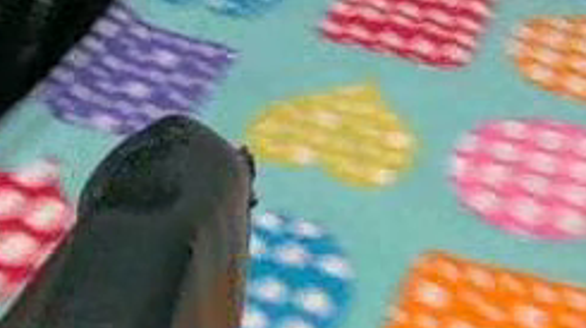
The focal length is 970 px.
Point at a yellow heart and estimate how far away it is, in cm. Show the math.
Position in the image: (345, 132)
Opposite edges: (268, 109), (413, 149)
Size in pixels = √((413 - 268)² + (149 - 109)²) = 150 px
Real size ≈ 11.6 cm
Distance = focal length × real size / size in pixels = 970 × 11.6 / 150 = 75.0 cm
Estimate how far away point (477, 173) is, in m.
0.693
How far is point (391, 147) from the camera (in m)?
0.712
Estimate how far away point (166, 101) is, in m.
0.741
